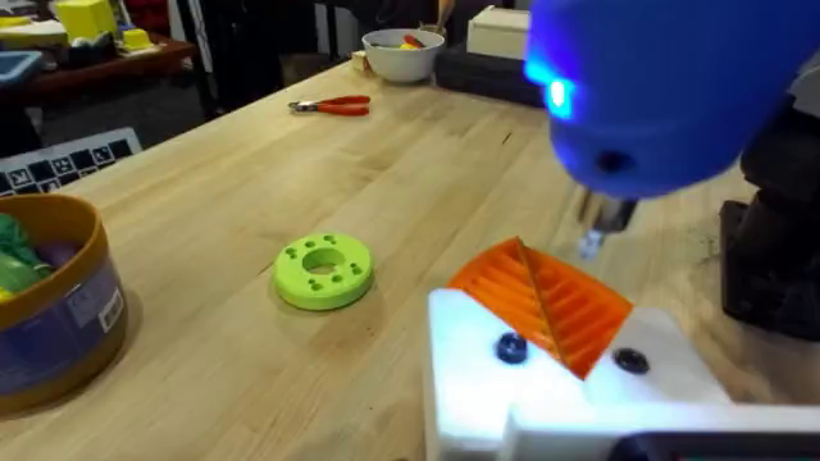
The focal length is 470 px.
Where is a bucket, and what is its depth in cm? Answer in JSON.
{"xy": [45, 307], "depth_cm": 28.5}
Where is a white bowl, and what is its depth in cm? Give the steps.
Position in the image: (404, 55)
Endpoints: (365, 55), (434, 55)
Apparent size = 434 − 365 = 69 px
Physical size ≈ 12.5 cm
Depth = focal length × physical size ÷ apparent size = 470 × 12.5 ÷ 69 = 85.1 cm
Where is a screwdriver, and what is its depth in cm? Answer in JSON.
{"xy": [654, 90], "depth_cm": 6.8}
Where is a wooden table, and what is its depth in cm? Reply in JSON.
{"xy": [423, 181], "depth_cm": 58.0}
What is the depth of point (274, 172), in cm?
59.6
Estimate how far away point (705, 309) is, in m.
0.40
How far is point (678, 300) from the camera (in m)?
0.41
